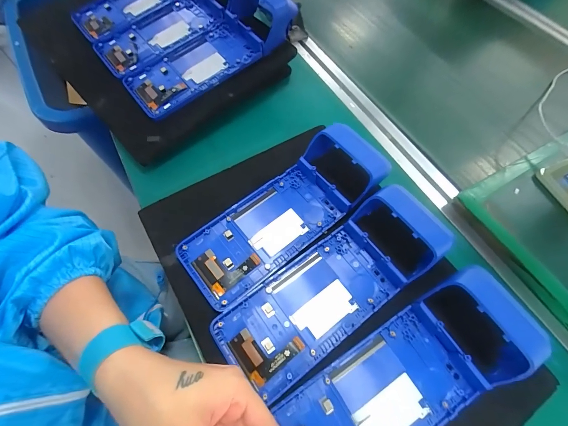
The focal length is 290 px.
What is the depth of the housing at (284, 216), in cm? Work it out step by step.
Edges: (197, 287), (373, 146)
Actual size ≈ 22.3 cm
Size in pixels = √((373 − 197)² + (287 − 146)²) = 226 px
Depth = focal length × actual size / size in pixels = 290 × 22.3 / 226 = 28.6 cm
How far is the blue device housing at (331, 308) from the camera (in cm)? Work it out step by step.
Edges: (238, 365), (424, 206)
Actual size ≈ 21.4 cm
Size in pixels = √((424 − 238)² + (365 − 206)²) = 245 px
Depth = focal length × actual size / size in pixels = 290 × 21.4 / 245 = 25.3 cm
